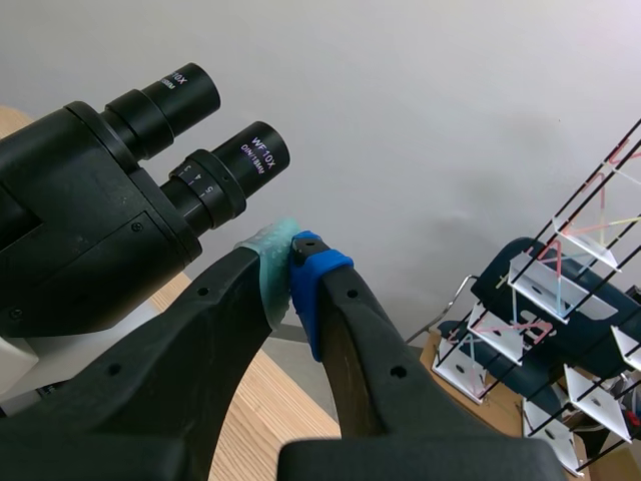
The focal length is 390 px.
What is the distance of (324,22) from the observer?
908 millimetres

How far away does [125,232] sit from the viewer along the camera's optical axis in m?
0.147

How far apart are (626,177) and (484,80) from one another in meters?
0.522

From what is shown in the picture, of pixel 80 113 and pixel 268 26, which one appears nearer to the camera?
pixel 80 113

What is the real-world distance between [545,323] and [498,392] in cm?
24.0

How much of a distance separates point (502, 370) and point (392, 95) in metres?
0.858

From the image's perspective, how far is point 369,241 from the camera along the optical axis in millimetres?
1321

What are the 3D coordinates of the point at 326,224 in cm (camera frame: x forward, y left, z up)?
(126.8, 0.3, 4.3)

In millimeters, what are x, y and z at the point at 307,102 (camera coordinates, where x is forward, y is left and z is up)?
(1020, 49, 354)

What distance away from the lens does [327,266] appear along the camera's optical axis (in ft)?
0.330

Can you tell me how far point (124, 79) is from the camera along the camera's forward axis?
94.3 cm

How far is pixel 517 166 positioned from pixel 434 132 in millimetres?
297

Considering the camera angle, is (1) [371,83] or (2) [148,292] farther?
(1) [371,83]

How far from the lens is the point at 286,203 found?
3.966 feet

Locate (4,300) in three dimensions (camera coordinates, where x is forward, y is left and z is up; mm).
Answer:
(130, 109, -21)

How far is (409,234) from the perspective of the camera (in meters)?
1.313

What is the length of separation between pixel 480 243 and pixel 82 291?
1354 mm

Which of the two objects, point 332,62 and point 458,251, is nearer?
point 332,62

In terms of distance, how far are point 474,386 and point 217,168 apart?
1113 mm

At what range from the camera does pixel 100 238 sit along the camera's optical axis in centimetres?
14.3

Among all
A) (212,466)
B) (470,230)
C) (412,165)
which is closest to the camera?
(212,466)

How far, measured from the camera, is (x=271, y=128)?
0.647 ft

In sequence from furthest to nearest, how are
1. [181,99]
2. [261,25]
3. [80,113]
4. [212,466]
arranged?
[261,25], [212,466], [181,99], [80,113]
